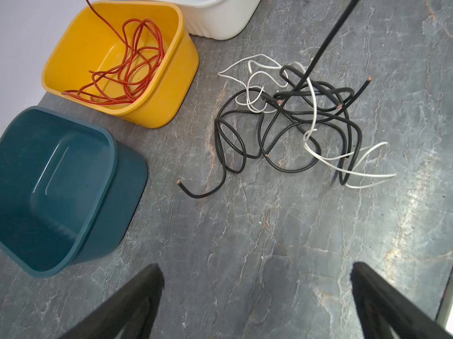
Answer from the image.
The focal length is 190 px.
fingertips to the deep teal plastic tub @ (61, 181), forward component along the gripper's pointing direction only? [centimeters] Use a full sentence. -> Projected onto the approach axis, the distance from the fingertips to the deep teal plastic tub @ (61, 181) comes to 21.8 cm.
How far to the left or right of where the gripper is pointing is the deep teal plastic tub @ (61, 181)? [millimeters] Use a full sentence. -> Relative to the jaws, the side-to-side position of the deep teal plastic tub @ (61, 181) is 317 mm to the left.
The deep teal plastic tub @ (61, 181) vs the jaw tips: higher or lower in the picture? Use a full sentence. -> The deep teal plastic tub @ (61, 181) is higher in the picture.
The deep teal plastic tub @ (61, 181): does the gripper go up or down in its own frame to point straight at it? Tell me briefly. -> You'd move down.
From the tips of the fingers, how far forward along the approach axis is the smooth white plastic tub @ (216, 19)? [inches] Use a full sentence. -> To be level with the smooth white plastic tub @ (216, 19), the gripper must still advance 10.2 in.
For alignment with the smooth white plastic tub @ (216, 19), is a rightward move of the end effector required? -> no
